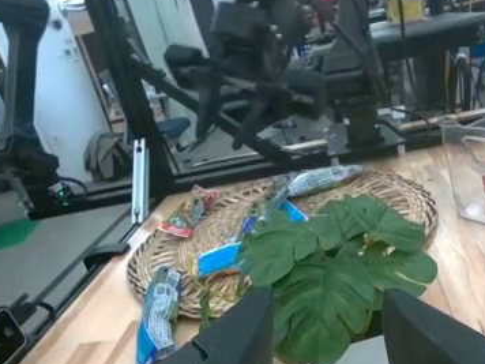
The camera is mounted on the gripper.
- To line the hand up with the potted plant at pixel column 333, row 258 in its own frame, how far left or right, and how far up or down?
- Right: 1.1 cm and down: 3.4 cm.
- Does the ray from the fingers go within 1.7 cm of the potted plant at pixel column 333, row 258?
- No.
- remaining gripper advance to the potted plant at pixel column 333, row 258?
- About 10.1 cm.
